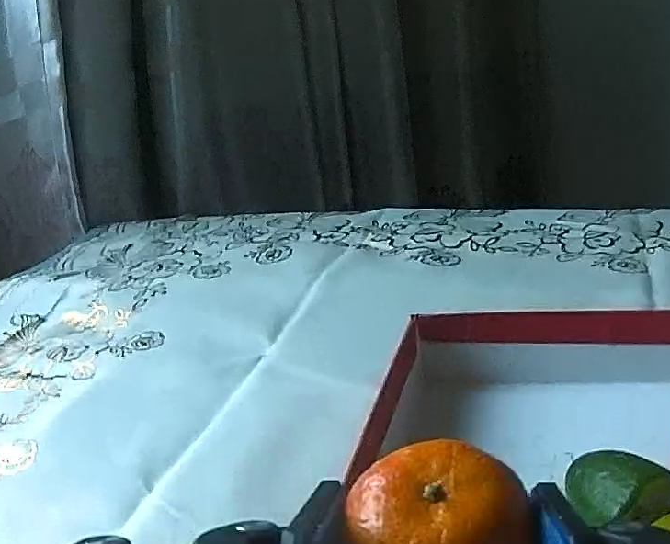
pixel column 349, row 381 distance from viewpoint - 32.2 centimetres
pixel column 124, row 82 vs pixel column 255, row 305 nearer - Pixel column 255, row 305
pixel column 502, row 136 to pixel column 67, row 435 depth separation - 88.1 centimetres
nearest pick (pixel column 451, row 406, pixel column 478, row 281) - Pixel column 451, row 406
straight-line distance pixel column 255, row 305 to pixel column 67, row 435 - 14.5 centimetres
pixel column 451, row 406 to pixel column 349, row 381 straight line - 5.5 centimetres
